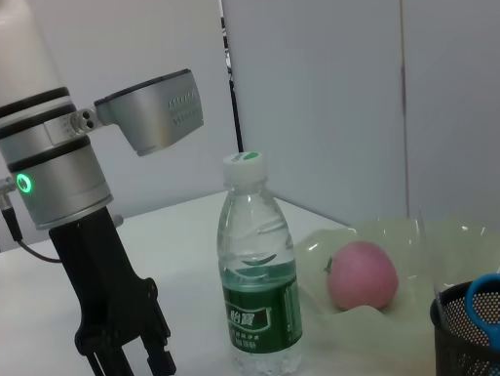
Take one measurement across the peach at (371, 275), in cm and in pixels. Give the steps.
Physical size ≈ 6.2 cm
Edge pixels: (327, 275), (397, 275)
Size in the image = 397 - 327 = 70 px
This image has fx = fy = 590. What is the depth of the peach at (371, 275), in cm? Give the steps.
Depth = focal length · physical size / size in the image = 590 · 6.2 / 70 = 52.3 cm
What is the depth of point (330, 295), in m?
0.556
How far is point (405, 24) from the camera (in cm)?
57.9
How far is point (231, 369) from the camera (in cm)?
49.7
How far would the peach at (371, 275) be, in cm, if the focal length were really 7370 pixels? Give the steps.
Depth = focal length · physical size / size in the image = 7370 · 6.2 / 70 = 652.8 cm
